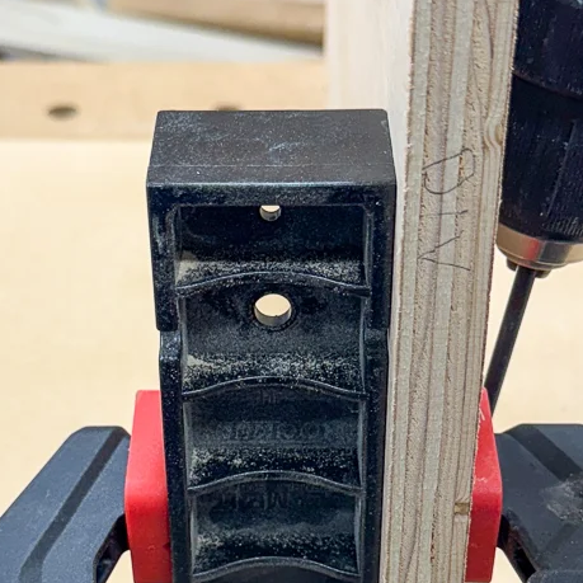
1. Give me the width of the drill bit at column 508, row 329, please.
0.2 in
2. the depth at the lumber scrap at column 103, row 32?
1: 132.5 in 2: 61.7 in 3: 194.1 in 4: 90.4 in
2
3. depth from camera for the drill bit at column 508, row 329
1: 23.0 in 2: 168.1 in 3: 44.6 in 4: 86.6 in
1
